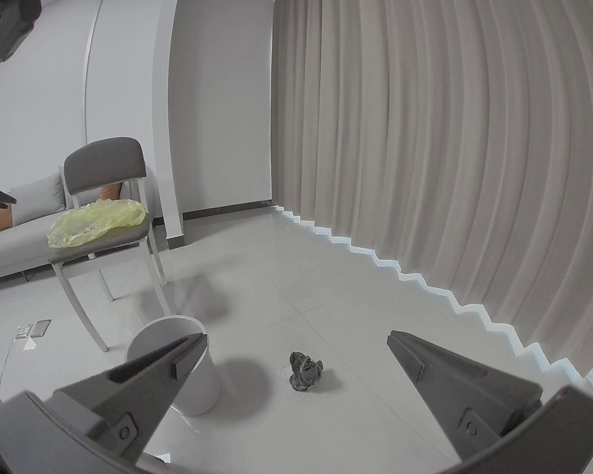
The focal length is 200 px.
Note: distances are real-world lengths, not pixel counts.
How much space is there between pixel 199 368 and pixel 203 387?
3.14 inches

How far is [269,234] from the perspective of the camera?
1.672m

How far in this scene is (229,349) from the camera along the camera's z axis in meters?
0.651

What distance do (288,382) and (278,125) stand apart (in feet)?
7.349

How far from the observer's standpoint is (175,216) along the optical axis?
4.392 ft

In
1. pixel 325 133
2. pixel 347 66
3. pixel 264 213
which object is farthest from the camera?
pixel 264 213

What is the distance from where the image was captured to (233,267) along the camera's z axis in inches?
46.61

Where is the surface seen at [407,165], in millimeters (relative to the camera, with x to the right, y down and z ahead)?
(625, -405, 980)

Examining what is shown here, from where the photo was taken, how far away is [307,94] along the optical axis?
58.13 inches

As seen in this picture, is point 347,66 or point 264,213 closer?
point 347,66

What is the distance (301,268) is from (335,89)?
1.352 metres

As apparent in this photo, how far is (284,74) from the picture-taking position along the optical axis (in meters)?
1.712

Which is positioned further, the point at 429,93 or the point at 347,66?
the point at 347,66

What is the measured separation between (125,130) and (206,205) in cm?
117.5

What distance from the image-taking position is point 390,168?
1.043 m

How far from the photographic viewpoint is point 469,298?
75.3 centimetres

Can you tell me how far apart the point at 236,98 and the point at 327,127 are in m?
1.214

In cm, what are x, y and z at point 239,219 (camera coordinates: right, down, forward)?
(-60.8, -18.8, 205.7)

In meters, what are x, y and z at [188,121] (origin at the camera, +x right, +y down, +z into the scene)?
(-1.113, -1.201, 1.699)

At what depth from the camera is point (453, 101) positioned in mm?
649

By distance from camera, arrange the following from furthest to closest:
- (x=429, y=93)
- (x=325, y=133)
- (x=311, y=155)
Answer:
(x=311, y=155)
(x=325, y=133)
(x=429, y=93)

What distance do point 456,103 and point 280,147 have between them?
1.736 metres

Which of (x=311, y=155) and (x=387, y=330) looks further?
(x=311, y=155)
